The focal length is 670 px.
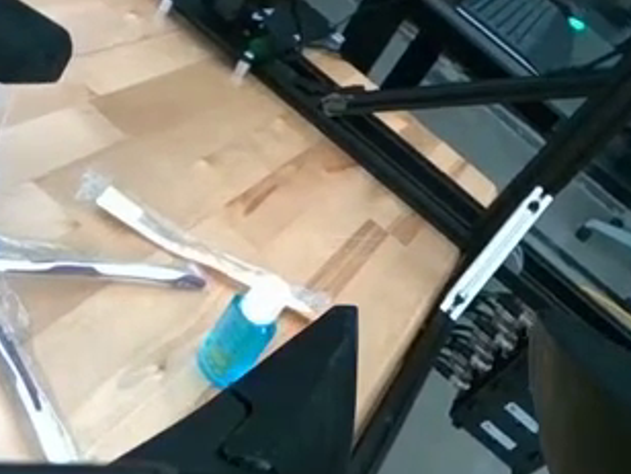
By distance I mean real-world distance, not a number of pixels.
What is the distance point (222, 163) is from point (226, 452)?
553mm

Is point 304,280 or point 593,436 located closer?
point 593,436

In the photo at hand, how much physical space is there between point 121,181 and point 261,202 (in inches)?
4.80

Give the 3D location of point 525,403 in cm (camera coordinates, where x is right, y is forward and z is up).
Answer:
(23.7, 73.1, -18.7)

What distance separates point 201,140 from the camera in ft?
2.00

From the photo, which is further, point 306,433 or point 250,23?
point 250,23

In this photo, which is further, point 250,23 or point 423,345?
point 250,23

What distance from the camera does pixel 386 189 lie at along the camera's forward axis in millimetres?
714

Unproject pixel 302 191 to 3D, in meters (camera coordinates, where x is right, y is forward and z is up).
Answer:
(-0.011, 0.634, 0.043)

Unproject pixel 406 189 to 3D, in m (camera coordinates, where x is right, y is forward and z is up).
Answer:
(0.100, 0.712, 0.051)

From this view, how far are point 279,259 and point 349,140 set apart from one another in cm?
20.9

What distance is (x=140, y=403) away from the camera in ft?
1.36

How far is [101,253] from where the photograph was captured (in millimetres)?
473

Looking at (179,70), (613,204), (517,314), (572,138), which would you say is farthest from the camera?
(613,204)

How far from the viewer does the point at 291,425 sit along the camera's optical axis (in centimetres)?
6.6

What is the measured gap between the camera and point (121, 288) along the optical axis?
18.20 inches

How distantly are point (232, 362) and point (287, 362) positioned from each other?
1.165 ft

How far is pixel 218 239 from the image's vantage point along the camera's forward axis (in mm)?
539

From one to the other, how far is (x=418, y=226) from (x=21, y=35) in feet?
1.54

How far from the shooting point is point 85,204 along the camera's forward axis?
49.6 cm

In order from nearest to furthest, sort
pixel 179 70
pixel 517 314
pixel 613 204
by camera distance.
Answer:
pixel 179 70
pixel 517 314
pixel 613 204

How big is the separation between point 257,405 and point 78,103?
0.54 m

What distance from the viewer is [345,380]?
0.09 metres
